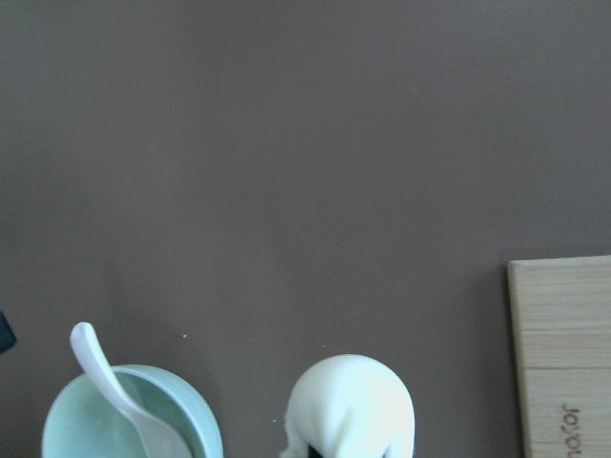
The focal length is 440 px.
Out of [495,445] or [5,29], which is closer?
[495,445]

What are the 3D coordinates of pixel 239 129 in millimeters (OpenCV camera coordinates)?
(-51, -74, 331)

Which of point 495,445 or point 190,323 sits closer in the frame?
point 495,445

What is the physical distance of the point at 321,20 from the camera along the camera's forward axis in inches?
12.38

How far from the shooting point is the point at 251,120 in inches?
12.94

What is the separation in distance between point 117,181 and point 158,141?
0.048 metres

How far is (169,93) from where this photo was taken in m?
0.347

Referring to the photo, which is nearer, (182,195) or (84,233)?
(182,195)

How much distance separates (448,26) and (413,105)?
0.182 feet

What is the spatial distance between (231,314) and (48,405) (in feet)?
0.632

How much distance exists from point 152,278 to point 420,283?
0.677 feet

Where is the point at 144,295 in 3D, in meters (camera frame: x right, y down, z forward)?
(-0.129, 0.054, 0.353)

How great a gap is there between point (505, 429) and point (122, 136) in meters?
0.351

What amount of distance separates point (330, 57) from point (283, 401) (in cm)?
25.0

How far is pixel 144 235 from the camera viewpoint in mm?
353

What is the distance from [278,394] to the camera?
32.4 cm

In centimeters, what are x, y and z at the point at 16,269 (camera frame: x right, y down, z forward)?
(-25.5, 3.7, 38.7)

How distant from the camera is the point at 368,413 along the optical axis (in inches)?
5.61

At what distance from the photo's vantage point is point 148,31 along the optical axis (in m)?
0.351

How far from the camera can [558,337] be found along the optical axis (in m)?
0.260

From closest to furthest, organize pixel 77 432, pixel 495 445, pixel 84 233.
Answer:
pixel 495 445, pixel 77 432, pixel 84 233

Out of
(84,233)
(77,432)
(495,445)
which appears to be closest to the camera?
(495,445)

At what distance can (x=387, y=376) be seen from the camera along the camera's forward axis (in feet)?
0.523
